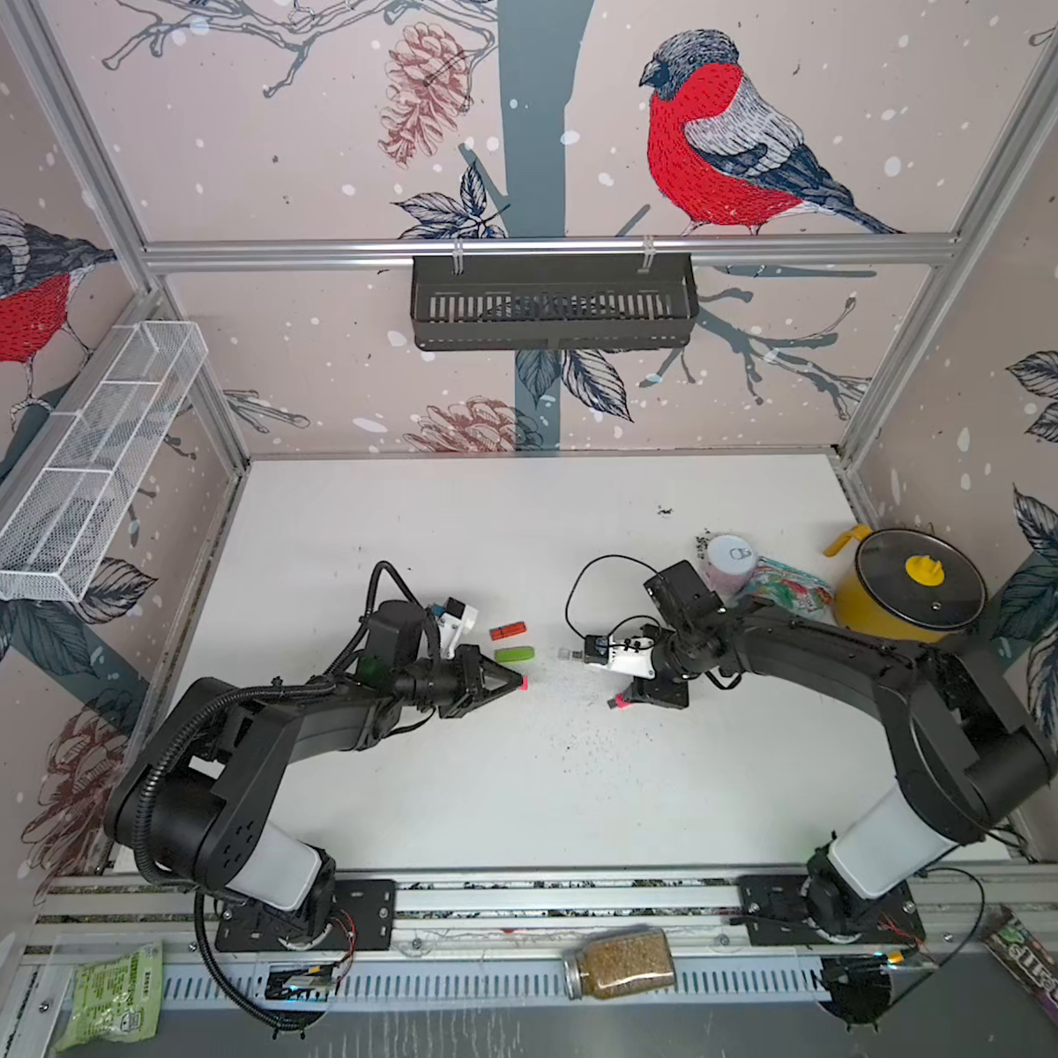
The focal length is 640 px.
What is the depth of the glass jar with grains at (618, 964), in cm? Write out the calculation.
Physical size: about 11.7 cm
Edges: (563, 964), (674, 964)
Size in pixels = 674 - 563 = 111 px
Depth = focal length * physical size / size in pixels = 640 * 11.7 / 111 = 67.5 cm
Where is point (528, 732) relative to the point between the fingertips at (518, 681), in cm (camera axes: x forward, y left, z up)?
3.3, -1.4, -8.0
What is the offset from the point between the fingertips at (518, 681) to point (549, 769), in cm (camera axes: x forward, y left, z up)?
0.4, -4.2, -12.0
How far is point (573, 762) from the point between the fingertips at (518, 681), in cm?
13.4
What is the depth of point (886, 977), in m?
0.709
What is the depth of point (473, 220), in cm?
94.6
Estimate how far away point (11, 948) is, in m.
0.713
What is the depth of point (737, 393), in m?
1.182
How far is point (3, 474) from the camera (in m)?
0.717
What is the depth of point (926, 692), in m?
0.473
